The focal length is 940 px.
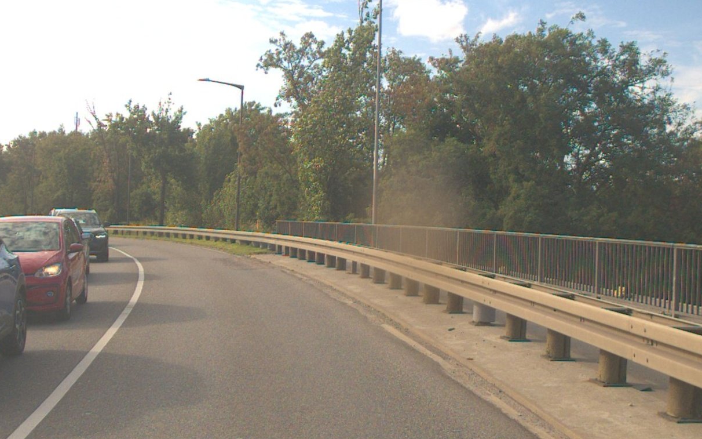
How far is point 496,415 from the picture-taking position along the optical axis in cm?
685

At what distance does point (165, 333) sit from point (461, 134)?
26510 millimetres

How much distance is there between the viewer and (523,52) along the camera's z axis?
32.4 m

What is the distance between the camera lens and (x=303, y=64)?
42.4 meters

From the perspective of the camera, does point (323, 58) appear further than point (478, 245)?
Yes

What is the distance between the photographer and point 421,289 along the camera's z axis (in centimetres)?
1584

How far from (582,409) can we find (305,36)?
38184mm

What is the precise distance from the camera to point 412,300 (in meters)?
14.6

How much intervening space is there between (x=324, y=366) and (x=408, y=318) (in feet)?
11.2

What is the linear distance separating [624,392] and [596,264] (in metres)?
7.95

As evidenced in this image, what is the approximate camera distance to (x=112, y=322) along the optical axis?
1299 cm

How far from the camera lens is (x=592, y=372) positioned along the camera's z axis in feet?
27.4

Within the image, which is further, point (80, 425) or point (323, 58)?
point (323, 58)

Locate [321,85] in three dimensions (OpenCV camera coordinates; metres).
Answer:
(-1.25, -5.48, 40.23)

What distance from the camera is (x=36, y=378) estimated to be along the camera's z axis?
8598 millimetres

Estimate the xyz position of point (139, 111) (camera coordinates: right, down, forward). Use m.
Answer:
(-13.31, -6.47, 58.49)

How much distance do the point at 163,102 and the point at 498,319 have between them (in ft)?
161

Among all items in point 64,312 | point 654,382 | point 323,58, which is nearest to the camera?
point 654,382

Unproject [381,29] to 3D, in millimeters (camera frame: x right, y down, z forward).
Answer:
(1011, -5947, 30728)

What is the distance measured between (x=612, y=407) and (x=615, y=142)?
29.1 m

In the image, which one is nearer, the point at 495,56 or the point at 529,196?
the point at 529,196

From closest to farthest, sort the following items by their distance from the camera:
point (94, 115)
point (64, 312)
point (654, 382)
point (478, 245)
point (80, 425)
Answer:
1. point (80, 425)
2. point (654, 382)
3. point (64, 312)
4. point (478, 245)
5. point (94, 115)

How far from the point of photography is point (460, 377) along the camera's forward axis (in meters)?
8.46
